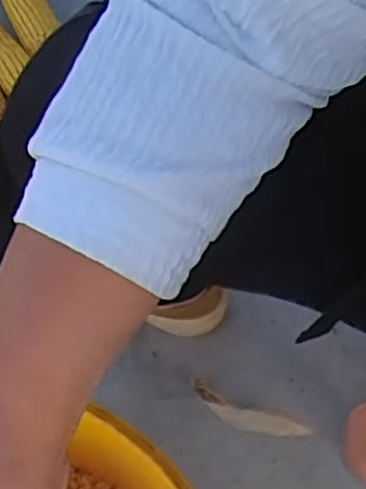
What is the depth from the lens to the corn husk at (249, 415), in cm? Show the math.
Edges: (191, 383), (312, 433)
Physical span parallel to the image plane ≈ 13.4 cm
Span in pixels = √((312 - 191)² + (433 - 383)²) = 131 px
Focal length ≈ 690 px
Depth = focal length · physical span / span in pixels = 690 · 13.4 / 131 = 70.6 cm
